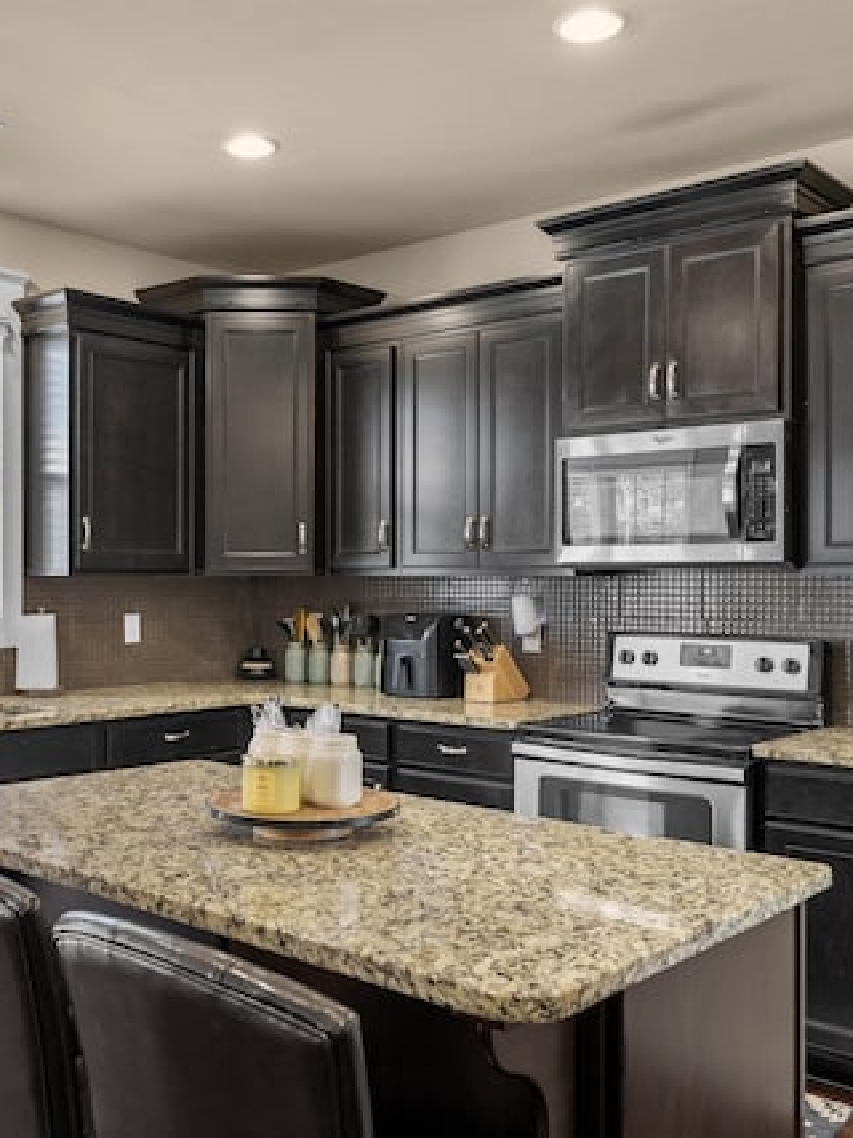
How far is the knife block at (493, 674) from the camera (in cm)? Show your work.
Edges: (464, 687), (530, 687)
Physical size ≈ 23.5 cm
Size in the image = 530 - 464 = 66 px
Focal length ≈ 1240 px
Distance from the camera = focal length · physical size / size in the image = 1240 · 23.5 / 66 = 441.5 cm
